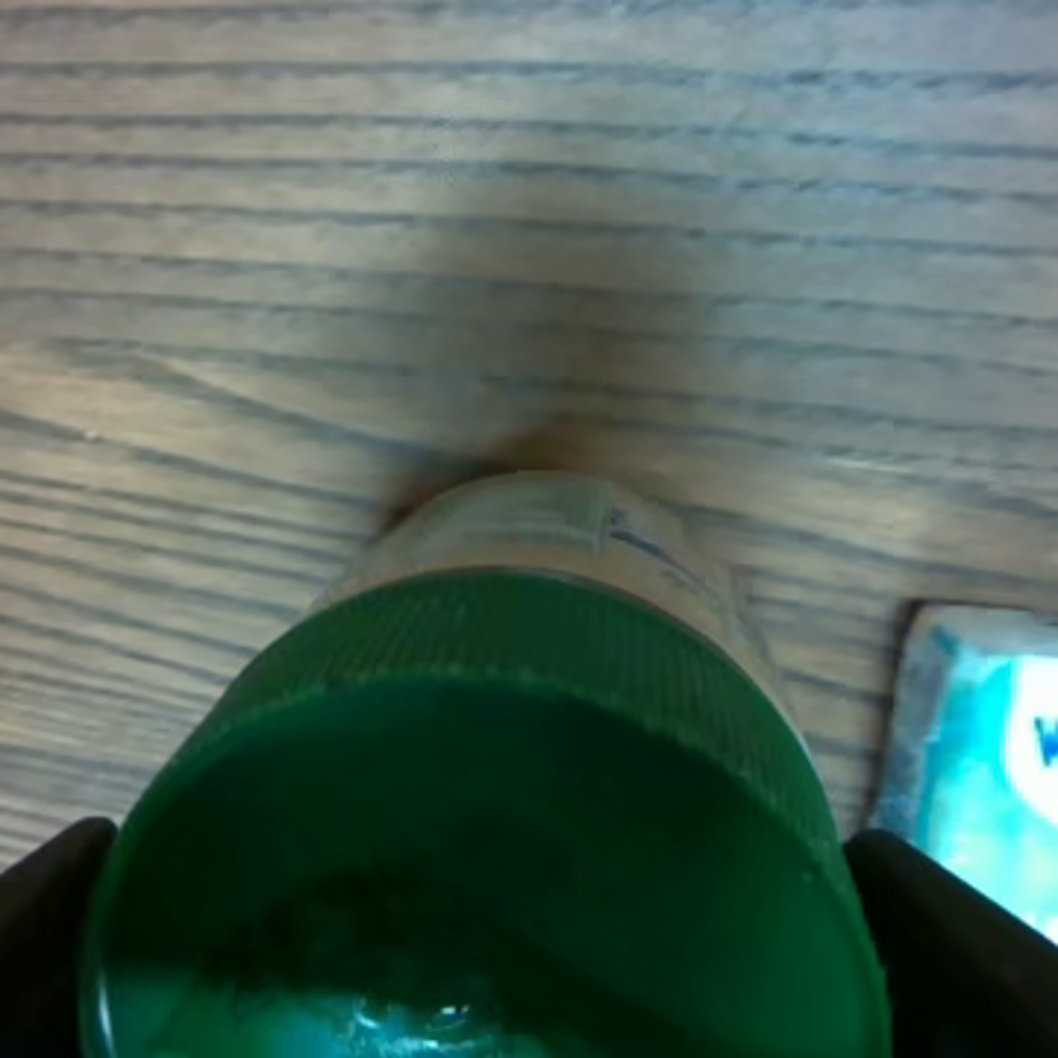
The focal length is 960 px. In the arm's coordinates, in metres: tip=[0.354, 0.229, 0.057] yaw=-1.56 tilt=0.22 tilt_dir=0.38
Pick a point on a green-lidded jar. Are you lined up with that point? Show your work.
Green-lidded jar: pixel (474, 853)
Spot straight below the gripper: (506, 874)
Error right in the image ~ 0.000 m
Error up in the image ~ 0.017 m
Image right, in the arm's axes = (cos(yaw), sin(yaw)) = (cos(-1.56), sin(-1.56)) = (0.011, -1.000)
Image up, in the arm's axes = (-sin(yaw), cos(yaw)) = (1.000, 0.011)
Move = error right * image right + error up * image up = 0.000 * (0.011, -1.000) + 0.017 * (1.000, 0.011) = (0.017, 0.000) m
New position = tip + move = (0.354, 0.229) + (0.017, 0.000) = (0.371, 0.229) m
Length of the move = sqrt(0.017**2 + 0.000**2) = 0.017 m
Lined up (within 0.02 m)? 0.017 < 0.02, so yes
